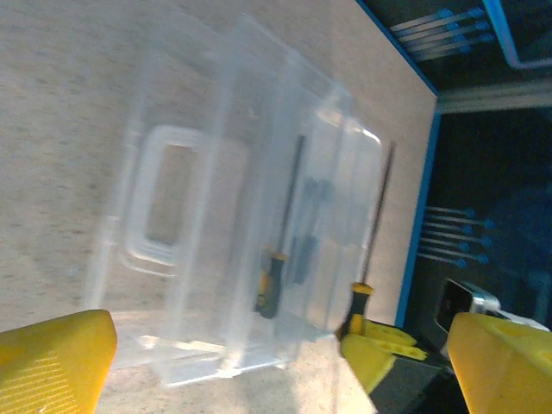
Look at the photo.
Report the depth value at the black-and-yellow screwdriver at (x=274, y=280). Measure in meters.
0.308 meters.
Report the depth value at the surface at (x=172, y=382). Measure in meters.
0.195 meters.
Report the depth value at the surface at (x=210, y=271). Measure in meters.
0.364 meters.
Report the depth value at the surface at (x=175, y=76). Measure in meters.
0.310 meters.
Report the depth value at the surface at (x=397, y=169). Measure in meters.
0.651 meters.
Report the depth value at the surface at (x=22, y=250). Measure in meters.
0.243 meters.
